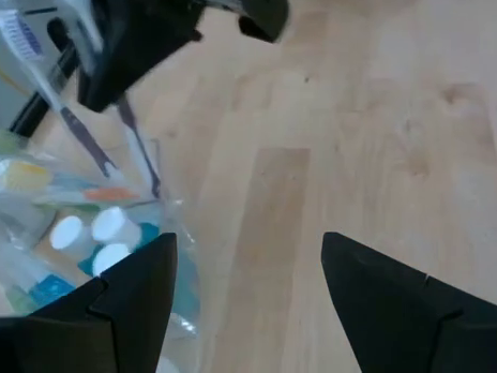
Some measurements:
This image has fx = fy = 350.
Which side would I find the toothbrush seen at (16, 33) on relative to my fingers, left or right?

Left

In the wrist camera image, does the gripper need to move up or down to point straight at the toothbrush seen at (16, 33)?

Up

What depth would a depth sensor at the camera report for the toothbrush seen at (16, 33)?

18.1 cm

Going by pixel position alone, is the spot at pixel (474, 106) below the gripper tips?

No

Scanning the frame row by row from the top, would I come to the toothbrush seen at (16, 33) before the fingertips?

Yes

